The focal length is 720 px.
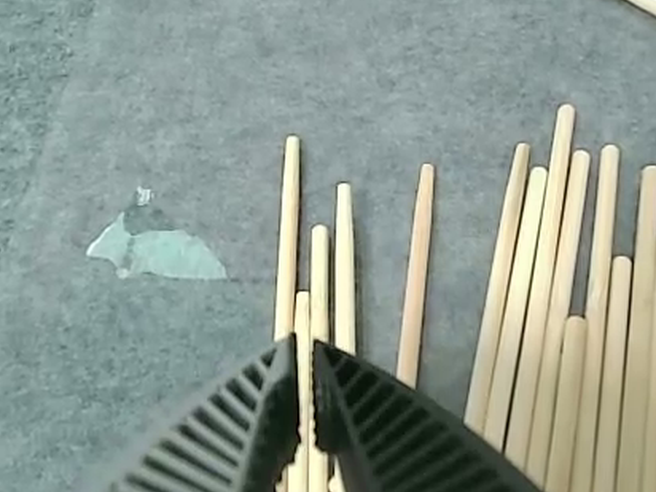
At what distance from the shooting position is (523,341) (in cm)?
19.8

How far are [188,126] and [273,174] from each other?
39 mm

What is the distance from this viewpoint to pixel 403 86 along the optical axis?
0.825 feet

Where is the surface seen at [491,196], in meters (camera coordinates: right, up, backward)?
(0.052, 0.016, -0.226)

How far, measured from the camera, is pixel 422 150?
0.238 m

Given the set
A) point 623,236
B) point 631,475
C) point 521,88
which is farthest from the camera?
point 521,88

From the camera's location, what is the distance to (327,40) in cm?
26.7

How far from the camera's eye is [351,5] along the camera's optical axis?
273 mm

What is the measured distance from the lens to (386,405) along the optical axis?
0.358ft

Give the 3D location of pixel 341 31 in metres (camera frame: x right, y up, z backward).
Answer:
(0.005, 0.080, -0.268)

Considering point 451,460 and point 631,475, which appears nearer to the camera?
point 451,460

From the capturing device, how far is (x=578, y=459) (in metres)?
0.179

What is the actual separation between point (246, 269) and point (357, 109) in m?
0.070

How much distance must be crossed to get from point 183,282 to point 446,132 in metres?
0.099

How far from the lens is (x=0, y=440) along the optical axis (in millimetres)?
217

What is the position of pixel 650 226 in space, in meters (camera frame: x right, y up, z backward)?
(0.095, 0.006, -0.208)

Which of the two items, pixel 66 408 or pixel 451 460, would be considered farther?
pixel 66 408

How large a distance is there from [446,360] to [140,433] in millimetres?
90

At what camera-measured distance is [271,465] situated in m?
0.105

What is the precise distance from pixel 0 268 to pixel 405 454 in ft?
0.625

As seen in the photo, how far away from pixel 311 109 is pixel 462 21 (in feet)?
0.214

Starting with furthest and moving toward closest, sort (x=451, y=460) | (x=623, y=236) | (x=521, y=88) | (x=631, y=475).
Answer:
(x=521, y=88)
(x=623, y=236)
(x=631, y=475)
(x=451, y=460)

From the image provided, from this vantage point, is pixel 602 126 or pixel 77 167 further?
pixel 77 167
